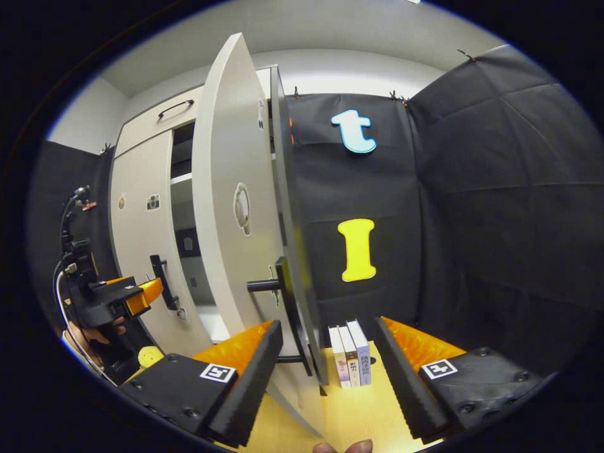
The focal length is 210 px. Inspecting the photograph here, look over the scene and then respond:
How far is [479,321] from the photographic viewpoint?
1.389ft

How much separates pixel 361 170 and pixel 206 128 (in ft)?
2.344

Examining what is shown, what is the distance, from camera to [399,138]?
75.3cm

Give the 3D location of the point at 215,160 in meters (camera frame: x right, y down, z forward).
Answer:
(-0.059, -0.050, 0.121)

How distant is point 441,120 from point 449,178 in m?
0.286

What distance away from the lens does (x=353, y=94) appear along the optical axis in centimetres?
75.9

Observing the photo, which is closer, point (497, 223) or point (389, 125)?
point (497, 223)

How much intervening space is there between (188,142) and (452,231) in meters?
0.924

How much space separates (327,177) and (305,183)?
3.41 inches

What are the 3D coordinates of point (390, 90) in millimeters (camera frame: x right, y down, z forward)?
(440, -834, 768)

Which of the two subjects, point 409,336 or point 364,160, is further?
point 364,160

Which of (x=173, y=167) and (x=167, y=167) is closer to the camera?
(x=167, y=167)

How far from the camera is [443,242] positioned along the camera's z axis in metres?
0.641

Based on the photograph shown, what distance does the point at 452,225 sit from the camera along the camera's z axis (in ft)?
1.946

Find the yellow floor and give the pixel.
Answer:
[354, 409]

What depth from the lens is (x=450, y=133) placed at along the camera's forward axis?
528 mm

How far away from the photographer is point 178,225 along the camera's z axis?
24.55 inches

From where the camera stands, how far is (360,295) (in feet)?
2.373
